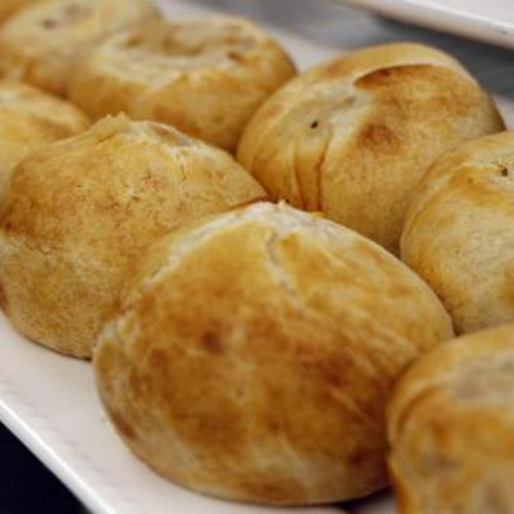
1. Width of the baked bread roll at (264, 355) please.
~0.087 meters.
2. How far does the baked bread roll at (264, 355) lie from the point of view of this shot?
~0.451 meters.
